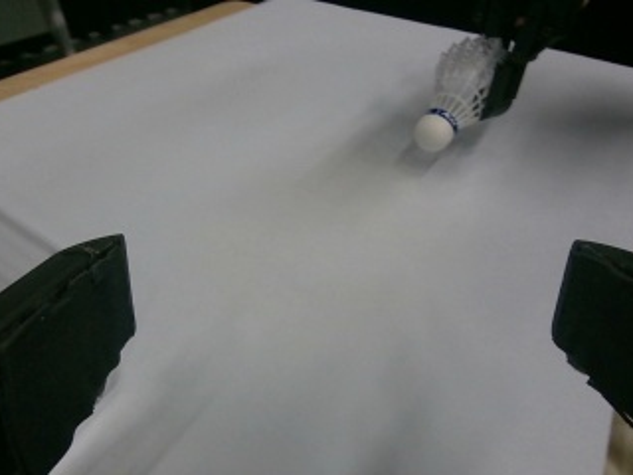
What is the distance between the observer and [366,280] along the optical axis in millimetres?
242

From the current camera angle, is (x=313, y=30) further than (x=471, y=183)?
Yes

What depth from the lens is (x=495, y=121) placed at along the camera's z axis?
0.384m

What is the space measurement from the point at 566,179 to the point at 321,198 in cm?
18.6

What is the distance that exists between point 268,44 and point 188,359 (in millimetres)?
401

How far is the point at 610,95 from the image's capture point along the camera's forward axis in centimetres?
43.3

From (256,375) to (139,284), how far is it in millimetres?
87

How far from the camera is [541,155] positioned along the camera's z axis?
0.346m

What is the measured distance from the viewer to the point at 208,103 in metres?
0.385

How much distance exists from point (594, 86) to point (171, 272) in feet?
1.499

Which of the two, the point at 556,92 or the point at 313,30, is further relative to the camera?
the point at 313,30

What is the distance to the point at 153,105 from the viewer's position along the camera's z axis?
1.239 feet

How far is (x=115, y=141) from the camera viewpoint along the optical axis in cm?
33.3

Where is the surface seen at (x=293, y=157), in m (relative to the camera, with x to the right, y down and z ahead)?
(-0.018, -0.061, 0.329)

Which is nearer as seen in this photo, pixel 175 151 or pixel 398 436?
pixel 398 436

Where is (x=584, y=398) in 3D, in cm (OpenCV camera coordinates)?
(12.1, 7.3, 19.7)

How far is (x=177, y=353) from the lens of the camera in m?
0.203

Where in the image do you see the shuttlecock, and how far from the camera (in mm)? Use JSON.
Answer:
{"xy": [455, 94], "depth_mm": 295}
